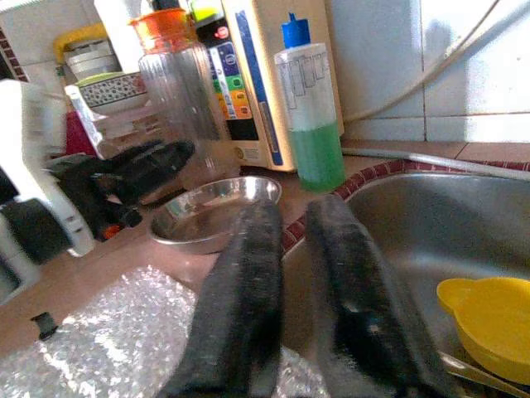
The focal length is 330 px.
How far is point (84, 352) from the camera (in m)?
0.242
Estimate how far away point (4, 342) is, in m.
0.304
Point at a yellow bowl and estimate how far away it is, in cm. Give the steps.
Pixel: (488, 319)
Endpoints: (483, 279), (483, 367)
Size in the image = 367 − 279 = 88 px
Actual size ≈ 8.8 cm
Depth = focal length × actual size / size in the image = 330 × 8.8 / 88 = 33.0 cm
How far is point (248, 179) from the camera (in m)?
0.428
